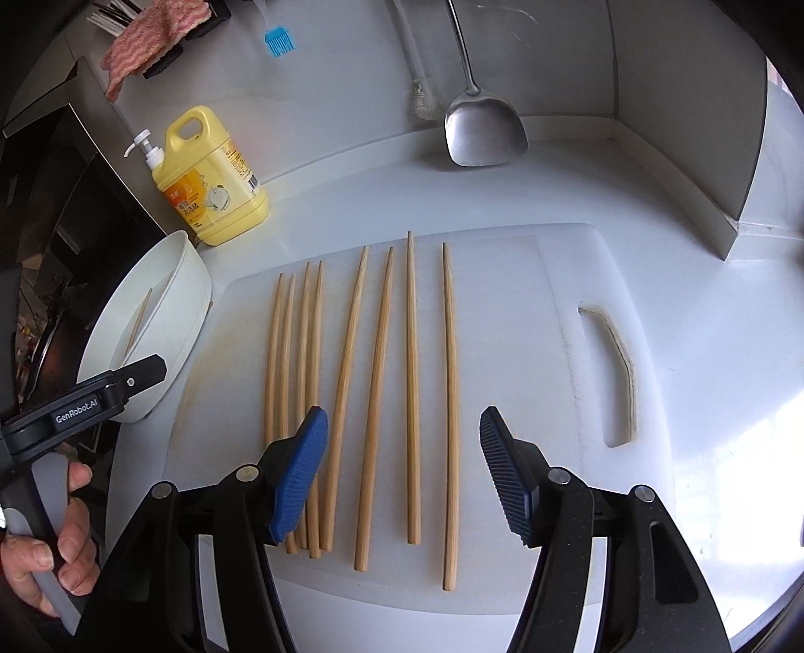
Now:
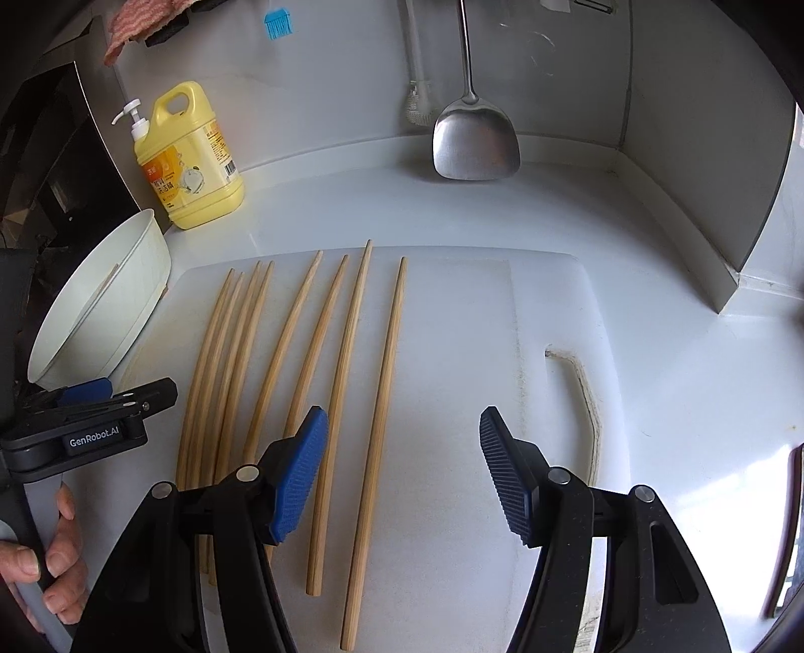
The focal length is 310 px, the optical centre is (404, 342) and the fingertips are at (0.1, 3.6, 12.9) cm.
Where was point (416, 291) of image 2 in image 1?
[461, 271]
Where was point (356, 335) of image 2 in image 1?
[417, 314]
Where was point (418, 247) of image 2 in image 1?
[453, 233]
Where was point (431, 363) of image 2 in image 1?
[486, 330]
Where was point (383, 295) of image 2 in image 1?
[434, 277]
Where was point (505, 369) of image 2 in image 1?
[548, 327]
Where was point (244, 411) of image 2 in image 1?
[326, 396]
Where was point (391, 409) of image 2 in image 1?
[459, 375]
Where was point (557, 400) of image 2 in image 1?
[593, 347]
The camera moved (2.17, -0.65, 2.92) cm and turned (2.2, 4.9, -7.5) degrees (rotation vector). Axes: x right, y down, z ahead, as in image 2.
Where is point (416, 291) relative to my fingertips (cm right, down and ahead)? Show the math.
Match in image 1: (461, 271)
Lens distortion: too large to triangulate
Depth ≈ 20.4 cm
Right of the camera = (x − centre x) × depth / focal length = (416 − 404) × 20.4 / 310 = 0.8 cm
Down from the camera = (y − centre y) × depth / focal length = (291 − 342) × 20.4 / 310 = -3.4 cm
From the fingertips = (right, down, depth) − fingertips = (0.8, -3.4, 20.4) − (0.1, 3.6, 12.9) = (0.7, -7.0, 7.5) cm
Would closing now pinch that exact spot? no
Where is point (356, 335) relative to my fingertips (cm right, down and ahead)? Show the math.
Match in image 1: (417, 314)
Lens distortion: small
Corrected for the turn = (417, 314) rotated by (-2.2, -4.9, 7.5) degrees = (393, 326)
Shift in x = 393 − 356 = 37 px
Pixels from centre = 393 − 404 = -11 px
Depth = (focal length × move right − pixels from centre × move ahead) / shift = (310 × 2.17 − (-11) × 2.92) / 37 = (672.7 − (-32.12)) / 37 = 704.82 / 37 = 19.0 cm
Right of the camera = (x − centre x) × depth / focal length = (356 − 404) × 19.0 / 310 = -2.9 cm
Down from the camera = (y − centre y) × depth / focal length = (335 − 342) × 19.0 / 310 = -0.4 cm
From the fingertips = (right, down, depth) − fingertips = (-2.9, -0.4, 19.0) − (0.1, 3.6, 12.9) = (-3.0, -4.0, 6.1) cm
Would closing now pinch that exact spot? no
